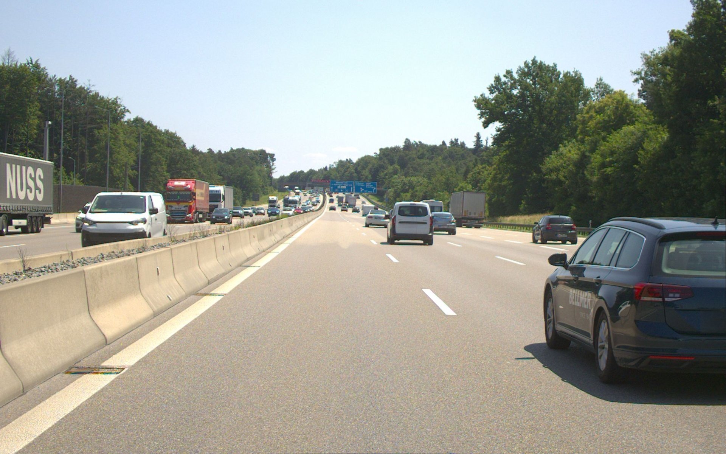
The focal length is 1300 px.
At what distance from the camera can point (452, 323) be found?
17.2 meters

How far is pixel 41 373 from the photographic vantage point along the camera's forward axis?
34.5ft

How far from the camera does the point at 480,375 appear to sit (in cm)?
1194

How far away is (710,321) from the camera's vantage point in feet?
29.5

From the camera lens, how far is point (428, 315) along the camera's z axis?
723 inches

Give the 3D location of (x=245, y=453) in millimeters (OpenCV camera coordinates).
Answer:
(-710, 1415, 7979)

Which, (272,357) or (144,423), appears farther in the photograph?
(272,357)

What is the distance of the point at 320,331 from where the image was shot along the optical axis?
1588cm

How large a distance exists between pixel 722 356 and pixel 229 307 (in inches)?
442

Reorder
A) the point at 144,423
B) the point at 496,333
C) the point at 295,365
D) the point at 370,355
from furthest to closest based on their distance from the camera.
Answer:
the point at 496,333
the point at 370,355
the point at 295,365
the point at 144,423

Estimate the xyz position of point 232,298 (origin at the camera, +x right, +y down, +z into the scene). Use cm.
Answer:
(-207, 123, 2101)

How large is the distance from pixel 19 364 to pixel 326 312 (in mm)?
8775

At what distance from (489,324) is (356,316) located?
2.08 meters

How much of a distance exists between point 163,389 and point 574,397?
343 centimetres

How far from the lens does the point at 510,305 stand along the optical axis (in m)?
20.6

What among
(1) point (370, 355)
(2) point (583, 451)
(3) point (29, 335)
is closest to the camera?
(2) point (583, 451)

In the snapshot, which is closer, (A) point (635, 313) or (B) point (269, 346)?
(A) point (635, 313)

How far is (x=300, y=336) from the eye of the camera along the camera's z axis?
15251 mm

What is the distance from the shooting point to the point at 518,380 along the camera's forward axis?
11567 mm

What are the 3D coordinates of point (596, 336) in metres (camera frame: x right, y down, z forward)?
(2.17, 1.05, 11.92)

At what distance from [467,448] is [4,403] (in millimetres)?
3466

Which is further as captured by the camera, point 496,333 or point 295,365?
point 496,333

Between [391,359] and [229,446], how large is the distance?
477 centimetres
